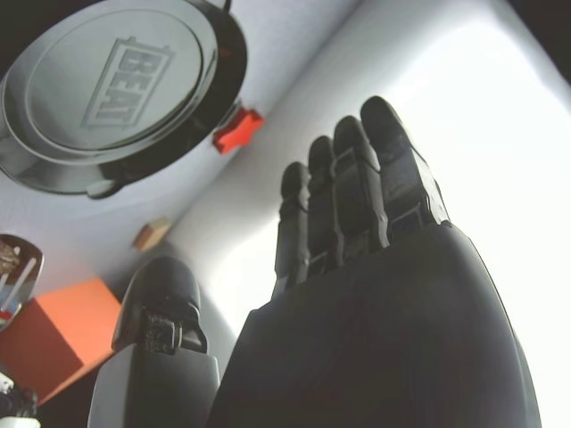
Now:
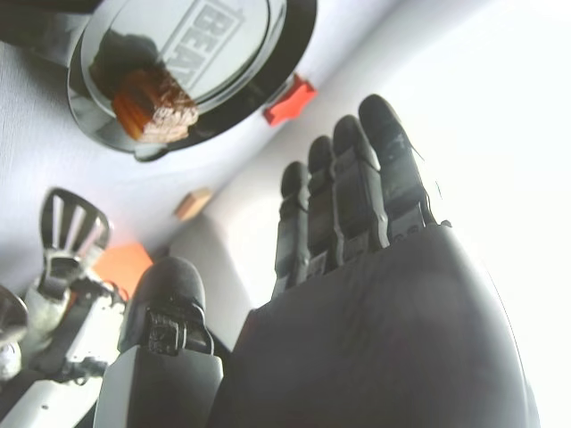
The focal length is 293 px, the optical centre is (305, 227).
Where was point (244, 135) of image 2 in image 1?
[197, 163]
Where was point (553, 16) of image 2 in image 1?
[472, 40]
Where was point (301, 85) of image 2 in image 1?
[246, 114]
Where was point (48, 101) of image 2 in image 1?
out of view
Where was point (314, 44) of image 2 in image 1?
[253, 76]
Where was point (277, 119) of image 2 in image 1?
[228, 148]
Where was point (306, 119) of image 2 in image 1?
[259, 144]
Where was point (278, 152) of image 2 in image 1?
[235, 177]
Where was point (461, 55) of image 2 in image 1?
[395, 79]
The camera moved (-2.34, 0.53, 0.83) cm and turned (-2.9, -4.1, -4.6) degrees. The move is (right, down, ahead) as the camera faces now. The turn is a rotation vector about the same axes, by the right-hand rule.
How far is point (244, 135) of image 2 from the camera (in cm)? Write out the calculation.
Same point in image 1: (197, 163)
Lens distortion: small
With the camera's turn undone = (197, 163) rotated by (2.9, 4.1, 4.6) degrees = (225, 141)
Disparity in x = 225 - 244 = -19 px
Pixels from centre = 225 - 305 = -80 px
Depth = (focal length × move right - pixels from centre × move ahead) / disparity = (293 × (-2.34) - (-80) × 0.83) / (-19) = (-685.62 - (-66.4)) / (-19) = -619.22 / (-19) = 32.6 cm
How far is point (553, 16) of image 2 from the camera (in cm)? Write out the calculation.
Same point in image 1: (472, 40)
Lens distortion: too large to triangulate
Estimated depth ≈ 24.9 cm
